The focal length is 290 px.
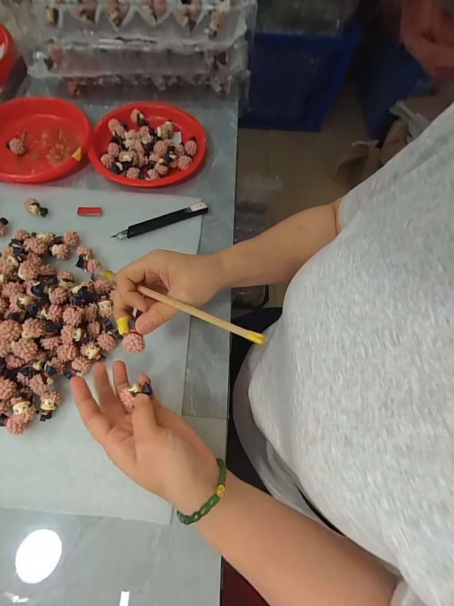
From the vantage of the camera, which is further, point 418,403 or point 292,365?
point 292,365

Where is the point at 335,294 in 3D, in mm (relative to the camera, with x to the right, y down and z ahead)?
(82, -5, 251)

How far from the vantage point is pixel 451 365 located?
17.3cm

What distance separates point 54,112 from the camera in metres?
0.469

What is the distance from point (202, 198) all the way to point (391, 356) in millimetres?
340

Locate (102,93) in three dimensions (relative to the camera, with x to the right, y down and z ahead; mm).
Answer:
(-223, -360, 502)

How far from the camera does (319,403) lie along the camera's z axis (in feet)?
0.762

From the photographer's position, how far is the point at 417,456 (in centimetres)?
17.2

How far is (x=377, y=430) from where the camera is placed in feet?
0.631

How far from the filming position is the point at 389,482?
0.590ft

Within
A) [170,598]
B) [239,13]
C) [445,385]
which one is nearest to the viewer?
[445,385]

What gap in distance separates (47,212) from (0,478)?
0.332 metres

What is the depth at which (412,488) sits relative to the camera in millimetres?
170

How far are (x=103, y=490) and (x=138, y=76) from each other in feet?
2.039

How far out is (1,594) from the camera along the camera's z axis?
22.1 cm

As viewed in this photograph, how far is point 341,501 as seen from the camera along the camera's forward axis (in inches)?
7.95

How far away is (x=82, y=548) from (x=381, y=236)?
36.8 cm

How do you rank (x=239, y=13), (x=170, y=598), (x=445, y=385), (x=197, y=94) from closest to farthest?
(x=445, y=385), (x=170, y=598), (x=239, y=13), (x=197, y=94)

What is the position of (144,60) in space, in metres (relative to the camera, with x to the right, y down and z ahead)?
(-0.139, -0.386, 0.477)

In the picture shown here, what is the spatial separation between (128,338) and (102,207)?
0.245 m

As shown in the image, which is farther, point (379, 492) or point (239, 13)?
point (239, 13)

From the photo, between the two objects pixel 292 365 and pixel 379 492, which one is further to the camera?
pixel 292 365

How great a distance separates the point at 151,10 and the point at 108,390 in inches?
21.04
